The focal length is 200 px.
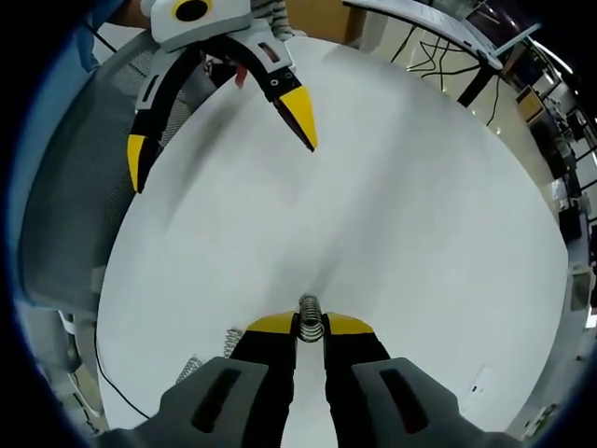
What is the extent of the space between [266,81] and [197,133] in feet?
0.502

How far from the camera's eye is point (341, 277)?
0.179m

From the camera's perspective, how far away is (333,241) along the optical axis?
0.611 ft

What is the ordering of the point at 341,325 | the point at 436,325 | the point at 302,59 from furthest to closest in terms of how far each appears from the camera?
the point at 302,59 → the point at 436,325 → the point at 341,325

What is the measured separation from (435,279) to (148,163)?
32.0 centimetres

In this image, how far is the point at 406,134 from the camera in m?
0.220

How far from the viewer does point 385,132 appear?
0.219 metres

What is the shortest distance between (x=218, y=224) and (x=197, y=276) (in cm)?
5.8

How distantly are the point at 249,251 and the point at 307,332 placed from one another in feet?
0.333

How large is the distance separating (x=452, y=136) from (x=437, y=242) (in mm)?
188

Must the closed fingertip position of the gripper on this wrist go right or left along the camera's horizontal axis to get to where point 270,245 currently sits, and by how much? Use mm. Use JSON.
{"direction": "left", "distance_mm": 38}

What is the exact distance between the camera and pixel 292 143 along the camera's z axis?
8.23 inches

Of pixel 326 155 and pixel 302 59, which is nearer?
pixel 326 155

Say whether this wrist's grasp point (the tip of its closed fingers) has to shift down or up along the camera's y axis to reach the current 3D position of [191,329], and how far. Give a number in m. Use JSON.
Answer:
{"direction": "down", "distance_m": 0.043}

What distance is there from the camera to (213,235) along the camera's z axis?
0.603ft

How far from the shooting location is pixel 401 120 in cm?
22.6

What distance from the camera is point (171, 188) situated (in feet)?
0.637

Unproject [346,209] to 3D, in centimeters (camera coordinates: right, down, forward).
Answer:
(4.0, -1.8, 19.3)

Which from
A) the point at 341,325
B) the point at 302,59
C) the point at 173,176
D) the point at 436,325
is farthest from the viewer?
the point at 302,59

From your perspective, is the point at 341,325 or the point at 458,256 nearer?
the point at 341,325

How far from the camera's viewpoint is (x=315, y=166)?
0.666 ft

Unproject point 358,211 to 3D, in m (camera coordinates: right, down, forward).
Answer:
(0.052, -0.017, 0.193)

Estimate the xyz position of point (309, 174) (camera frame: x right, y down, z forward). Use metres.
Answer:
(0.003, -0.056, 0.201)

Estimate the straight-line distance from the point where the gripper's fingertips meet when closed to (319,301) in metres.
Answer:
0.049

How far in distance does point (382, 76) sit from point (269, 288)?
37.1 cm

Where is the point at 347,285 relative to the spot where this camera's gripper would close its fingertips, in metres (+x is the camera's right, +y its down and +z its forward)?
(0.034, -0.008, 0.052)

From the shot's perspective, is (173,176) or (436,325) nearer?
(436,325)
